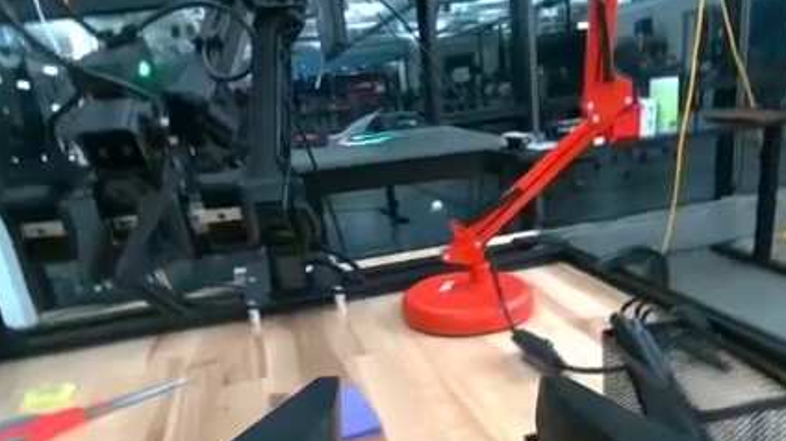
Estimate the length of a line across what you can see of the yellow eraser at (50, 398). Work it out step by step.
Actual size: about 4.9 cm
Opposite edges: (23, 402), (73, 395)
Apparent size = sqrt((73 - 23)^2 + (402 - 395)^2) = 50 px
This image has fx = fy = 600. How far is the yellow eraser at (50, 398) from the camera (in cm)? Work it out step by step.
Depth = focal length * actual size / apparent size = 600 * 4.9 / 50 = 58.8 cm
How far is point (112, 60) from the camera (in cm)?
46.3
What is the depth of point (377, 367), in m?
0.580
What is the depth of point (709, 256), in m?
3.350
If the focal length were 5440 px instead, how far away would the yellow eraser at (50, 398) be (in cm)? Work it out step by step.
Depth = focal length * actual size / apparent size = 5440 * 4.9 / 50 = 533.1 cm
